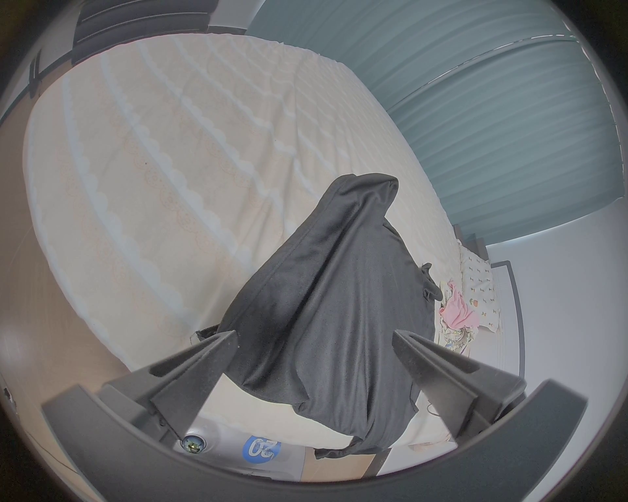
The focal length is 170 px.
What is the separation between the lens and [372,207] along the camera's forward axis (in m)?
0.317

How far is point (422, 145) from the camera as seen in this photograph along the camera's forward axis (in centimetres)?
114.2

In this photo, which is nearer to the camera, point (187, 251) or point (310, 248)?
point (187, 251)

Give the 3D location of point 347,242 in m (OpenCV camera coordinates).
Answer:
(0.053, -0.013, 0.262)

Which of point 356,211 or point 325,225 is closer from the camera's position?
point 325,225

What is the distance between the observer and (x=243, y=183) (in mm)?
182

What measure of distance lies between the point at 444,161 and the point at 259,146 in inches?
64.32

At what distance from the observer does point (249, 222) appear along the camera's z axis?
0.584ft

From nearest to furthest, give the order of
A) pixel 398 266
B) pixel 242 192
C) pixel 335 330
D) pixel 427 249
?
1. pixel 242 192
2. pixel 335 330
3. pixel 398 266
4. pixel 427 249

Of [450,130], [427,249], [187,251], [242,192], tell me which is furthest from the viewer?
[450,130]

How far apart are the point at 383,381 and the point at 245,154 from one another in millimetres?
425

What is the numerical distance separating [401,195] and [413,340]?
1.770ft

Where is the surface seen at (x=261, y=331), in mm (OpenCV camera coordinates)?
(-51, 79, 154)

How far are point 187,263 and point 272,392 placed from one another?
0.151 m

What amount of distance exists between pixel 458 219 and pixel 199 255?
205.5 cm

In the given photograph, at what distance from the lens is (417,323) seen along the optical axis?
1.218 feet

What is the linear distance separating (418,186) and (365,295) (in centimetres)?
72.3

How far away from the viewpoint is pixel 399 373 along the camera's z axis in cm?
28.3

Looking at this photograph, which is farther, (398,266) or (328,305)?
(398,266)

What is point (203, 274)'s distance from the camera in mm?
140

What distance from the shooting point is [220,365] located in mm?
71

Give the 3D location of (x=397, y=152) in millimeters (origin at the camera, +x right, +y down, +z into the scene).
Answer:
(385, -450, 657)

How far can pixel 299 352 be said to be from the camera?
0.565 feet
